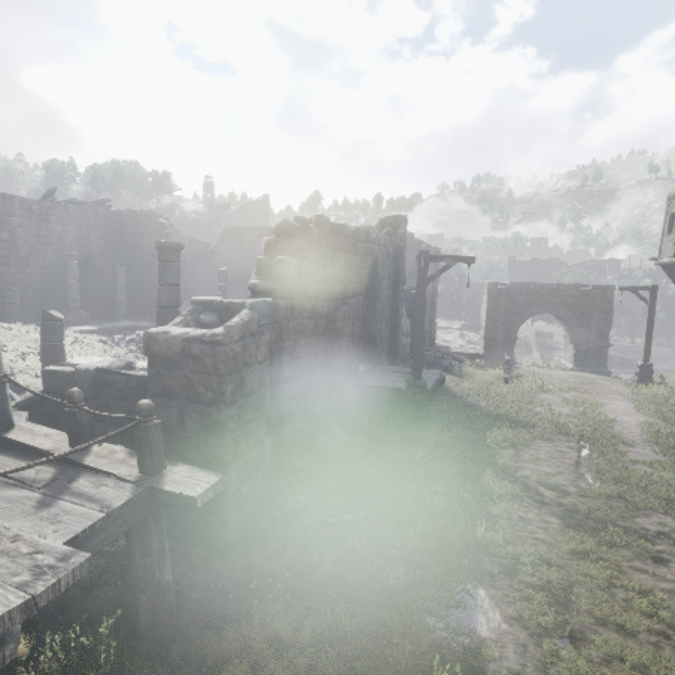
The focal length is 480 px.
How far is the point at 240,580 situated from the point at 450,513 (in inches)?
148

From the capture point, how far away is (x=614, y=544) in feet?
24.8

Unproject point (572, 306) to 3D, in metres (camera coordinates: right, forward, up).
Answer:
(15.16, 31.60, 2.07)

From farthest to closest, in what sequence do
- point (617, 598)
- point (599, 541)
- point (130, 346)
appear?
point (130, 346) → point (599, 541) → point (617, 598)

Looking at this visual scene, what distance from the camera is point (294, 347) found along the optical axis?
982 cm

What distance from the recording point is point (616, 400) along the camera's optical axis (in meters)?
17.2

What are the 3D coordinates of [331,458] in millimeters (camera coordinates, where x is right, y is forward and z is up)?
(-158, 10419, -2600)

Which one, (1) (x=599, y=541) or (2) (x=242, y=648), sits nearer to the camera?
(2) (x=242, y=648)

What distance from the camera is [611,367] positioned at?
165 ft

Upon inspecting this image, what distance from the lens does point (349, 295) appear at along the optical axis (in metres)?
13.6

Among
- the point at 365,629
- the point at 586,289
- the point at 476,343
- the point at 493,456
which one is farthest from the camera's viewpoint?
the point at 476,343

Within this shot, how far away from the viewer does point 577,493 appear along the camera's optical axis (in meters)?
9.24

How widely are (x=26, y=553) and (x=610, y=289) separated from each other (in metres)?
34.0

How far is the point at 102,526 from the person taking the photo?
4368mm

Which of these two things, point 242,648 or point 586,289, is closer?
point 242,648

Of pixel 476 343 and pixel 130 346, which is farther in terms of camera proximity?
pixel 476 343

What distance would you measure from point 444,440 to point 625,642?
255 inches

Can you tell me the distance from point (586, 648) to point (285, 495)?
507 cm

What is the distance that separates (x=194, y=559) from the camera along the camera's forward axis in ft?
22.1

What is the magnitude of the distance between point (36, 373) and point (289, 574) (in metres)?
10.5

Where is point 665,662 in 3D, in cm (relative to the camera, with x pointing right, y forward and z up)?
(337, 522, -335)

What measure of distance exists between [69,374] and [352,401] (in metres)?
9.18

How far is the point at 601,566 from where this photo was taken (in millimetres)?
6821
